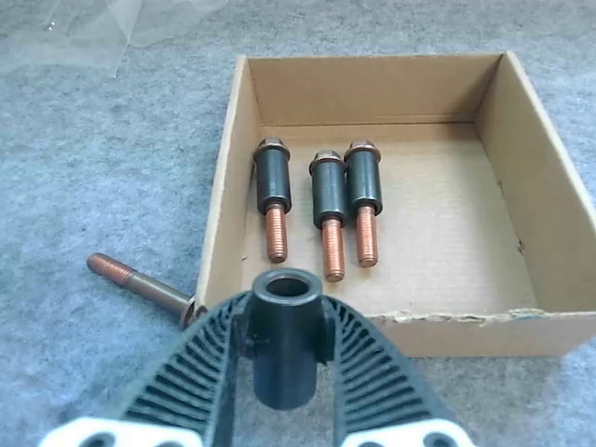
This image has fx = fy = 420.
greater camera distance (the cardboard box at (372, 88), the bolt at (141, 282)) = the cardboard box
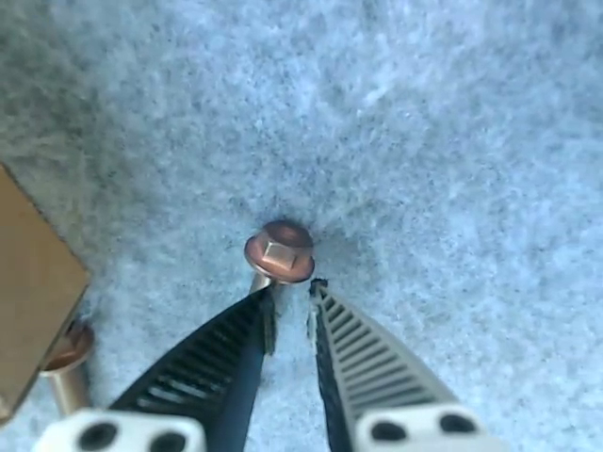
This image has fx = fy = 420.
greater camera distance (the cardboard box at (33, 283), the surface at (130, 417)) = the cardboard box at (33, 283)
